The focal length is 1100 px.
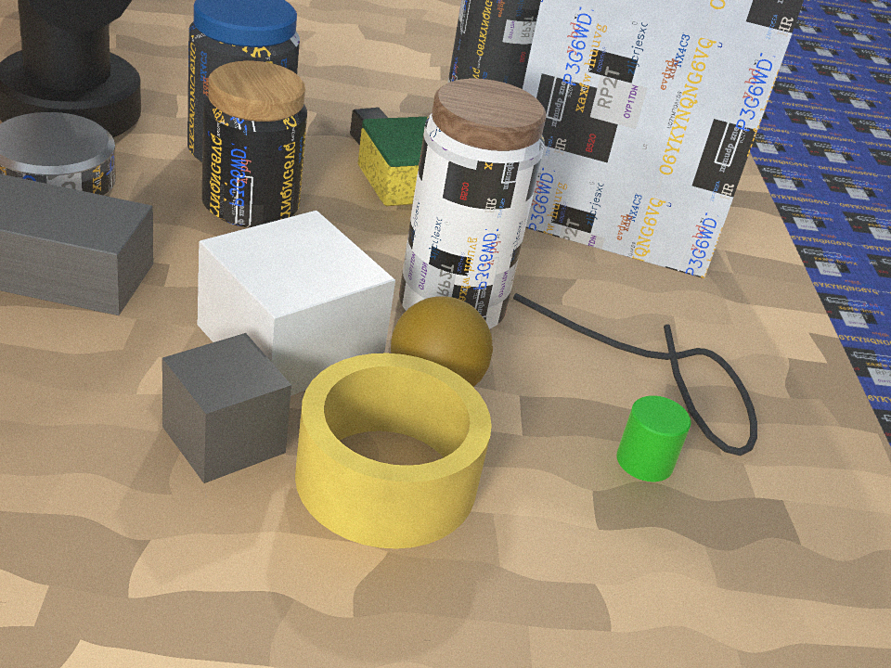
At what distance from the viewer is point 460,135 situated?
62.5cm

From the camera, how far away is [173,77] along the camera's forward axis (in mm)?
937

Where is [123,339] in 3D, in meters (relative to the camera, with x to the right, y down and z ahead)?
(-0.192, 0.003, 0.656)

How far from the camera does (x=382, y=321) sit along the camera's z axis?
0.653m

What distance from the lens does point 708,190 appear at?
2.526 feet

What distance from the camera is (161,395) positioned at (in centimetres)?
62.2

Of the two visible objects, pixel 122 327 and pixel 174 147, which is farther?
pixel 174 147

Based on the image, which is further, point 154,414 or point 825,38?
point 825,38

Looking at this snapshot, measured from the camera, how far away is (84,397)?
2.007 ft

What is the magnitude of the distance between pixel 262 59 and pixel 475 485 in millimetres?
364

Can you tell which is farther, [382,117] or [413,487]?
[382,117]

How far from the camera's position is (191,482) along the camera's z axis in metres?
0.574

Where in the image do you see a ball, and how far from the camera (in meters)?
[445,336], 0.618 meters

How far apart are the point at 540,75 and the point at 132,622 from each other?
453 millimetres

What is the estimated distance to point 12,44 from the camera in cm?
94.0

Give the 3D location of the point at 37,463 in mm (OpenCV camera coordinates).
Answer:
(-211, 67, 568)

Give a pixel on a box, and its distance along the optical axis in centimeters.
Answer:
(294, 294), 61.1 centimeters

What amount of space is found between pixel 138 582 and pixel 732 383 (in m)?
0.393

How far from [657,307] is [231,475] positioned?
1.101ft
